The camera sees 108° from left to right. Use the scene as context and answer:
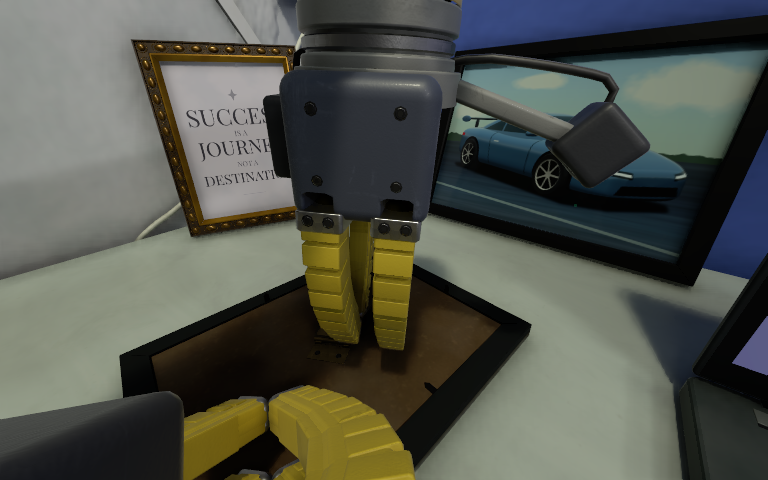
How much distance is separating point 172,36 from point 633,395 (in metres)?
0.615

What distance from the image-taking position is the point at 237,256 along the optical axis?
1.180 ft

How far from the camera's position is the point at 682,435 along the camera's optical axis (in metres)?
0.165

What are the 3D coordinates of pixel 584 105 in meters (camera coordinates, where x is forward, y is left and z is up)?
(0.336, -0.238, 0.160)

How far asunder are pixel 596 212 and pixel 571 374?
0.217 metres

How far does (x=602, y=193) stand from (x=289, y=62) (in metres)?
0.444

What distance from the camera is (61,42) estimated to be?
314 mm

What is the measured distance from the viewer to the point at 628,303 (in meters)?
0.267

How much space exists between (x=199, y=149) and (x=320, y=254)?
384mm

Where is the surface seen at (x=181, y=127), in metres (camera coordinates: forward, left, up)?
(0.381, 0.272, 0.151)

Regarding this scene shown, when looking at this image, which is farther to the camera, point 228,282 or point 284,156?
point 228,282

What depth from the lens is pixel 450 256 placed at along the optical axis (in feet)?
1.147

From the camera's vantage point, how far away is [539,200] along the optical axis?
0.370 meters

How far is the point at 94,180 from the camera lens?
14.36 inches

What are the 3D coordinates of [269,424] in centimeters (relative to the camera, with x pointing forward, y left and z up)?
(12.5, 5.0, -8.1)

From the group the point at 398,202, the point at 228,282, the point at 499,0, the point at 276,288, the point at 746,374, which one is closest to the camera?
the point at 398,202

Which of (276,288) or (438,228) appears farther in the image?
(438,228)

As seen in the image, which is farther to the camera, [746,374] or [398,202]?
[746,374]

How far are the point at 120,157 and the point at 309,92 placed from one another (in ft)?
1.445

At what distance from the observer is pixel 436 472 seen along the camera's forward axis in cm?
15.1

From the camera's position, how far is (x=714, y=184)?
26.8cm

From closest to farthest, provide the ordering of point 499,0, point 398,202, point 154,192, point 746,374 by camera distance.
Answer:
point 398,202 → point 746,374 → point 499,0 → point 154,192

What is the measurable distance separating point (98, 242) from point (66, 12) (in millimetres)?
266
